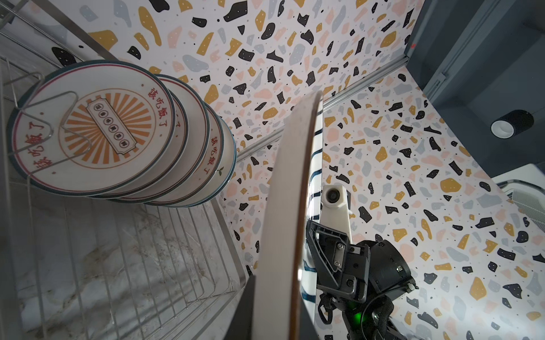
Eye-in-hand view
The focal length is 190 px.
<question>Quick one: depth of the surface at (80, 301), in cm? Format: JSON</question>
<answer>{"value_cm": 21}</answer>
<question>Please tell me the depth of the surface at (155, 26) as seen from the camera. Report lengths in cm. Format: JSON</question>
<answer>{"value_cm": 38}</answer>
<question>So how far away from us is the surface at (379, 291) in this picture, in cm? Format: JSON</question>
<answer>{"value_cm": 28}</answer>
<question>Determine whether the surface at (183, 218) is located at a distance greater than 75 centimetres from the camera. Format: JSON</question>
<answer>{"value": false}</answer>
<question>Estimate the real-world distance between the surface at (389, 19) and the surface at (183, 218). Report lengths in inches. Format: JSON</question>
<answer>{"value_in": 34}</answer>
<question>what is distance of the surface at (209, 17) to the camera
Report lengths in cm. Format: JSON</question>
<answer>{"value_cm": 41}</answer>
